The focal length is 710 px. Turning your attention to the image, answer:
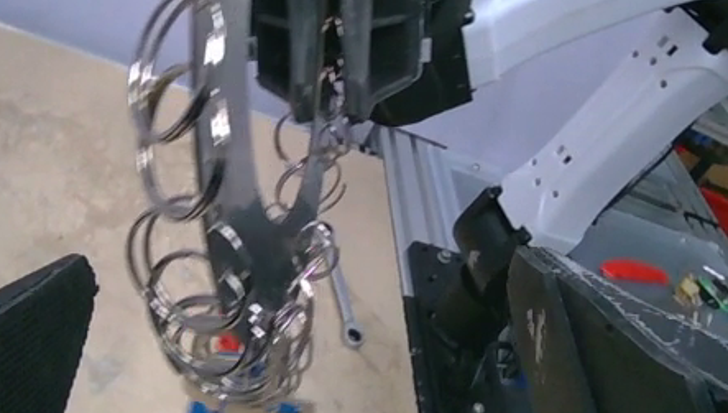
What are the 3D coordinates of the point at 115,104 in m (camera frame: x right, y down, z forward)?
(-0.242, -0.100, 0.675)

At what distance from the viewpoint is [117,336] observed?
50.4 cm

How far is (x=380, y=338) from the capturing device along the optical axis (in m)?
0.62

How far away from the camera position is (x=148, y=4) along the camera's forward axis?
72.6 cm

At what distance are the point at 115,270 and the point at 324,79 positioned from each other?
398 millimetres

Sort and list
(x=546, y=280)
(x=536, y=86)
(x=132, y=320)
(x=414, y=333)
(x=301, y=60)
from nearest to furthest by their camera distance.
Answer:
(x=546, y=280) < (x=301, y=60) < (x=132, y=320) < (x=414, y=333) < (x=536, y=86)

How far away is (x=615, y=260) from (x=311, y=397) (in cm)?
49.2

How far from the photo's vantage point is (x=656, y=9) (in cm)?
39.8

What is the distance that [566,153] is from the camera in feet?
1.73

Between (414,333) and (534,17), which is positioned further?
(414,333)

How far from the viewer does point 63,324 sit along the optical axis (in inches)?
4.60

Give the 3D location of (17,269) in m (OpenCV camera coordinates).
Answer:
(-0.247, 0.044, 0.501)

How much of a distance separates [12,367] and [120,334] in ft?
1.41

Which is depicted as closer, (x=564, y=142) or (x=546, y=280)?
(x=546, y=280)

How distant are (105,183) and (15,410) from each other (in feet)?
1.74

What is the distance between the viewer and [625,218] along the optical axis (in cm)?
98.6

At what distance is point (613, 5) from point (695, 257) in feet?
2.32

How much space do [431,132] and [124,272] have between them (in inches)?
17.91

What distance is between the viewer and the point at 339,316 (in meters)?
0.62

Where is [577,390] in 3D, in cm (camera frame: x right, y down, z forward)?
(3.1, 2.6, 10.5)

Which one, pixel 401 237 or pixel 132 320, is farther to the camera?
pixel 401 237

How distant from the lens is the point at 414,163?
844 mm

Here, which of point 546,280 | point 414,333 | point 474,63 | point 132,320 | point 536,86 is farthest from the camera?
point 536,86
